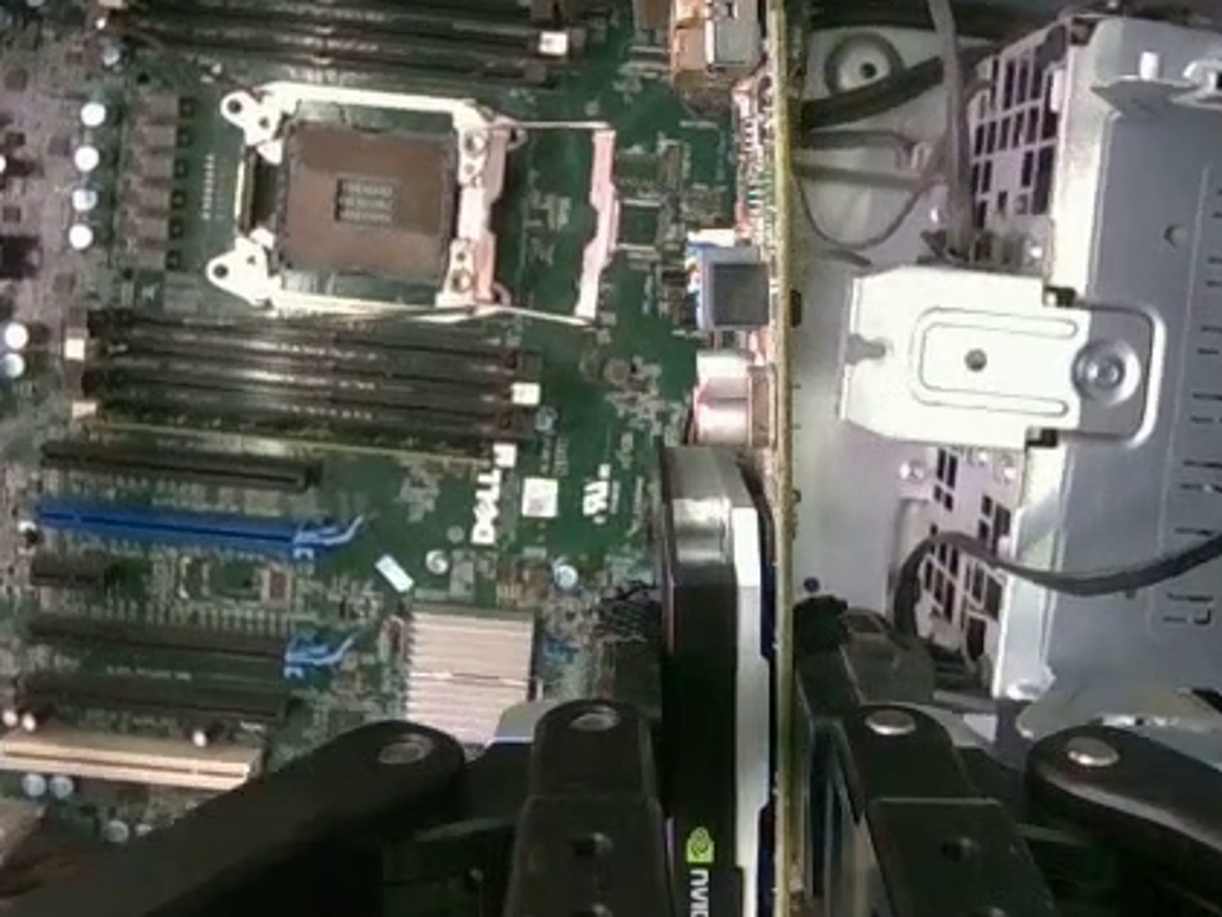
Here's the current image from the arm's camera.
| required jaw opening for the silver bracket at (962, 355) | 5 cm |
| farther item, the silver bracket at (962, 355) vs the motherboard | The motherboard |
| length estimate for the silver bracket at (962, 355) | 8 cm |
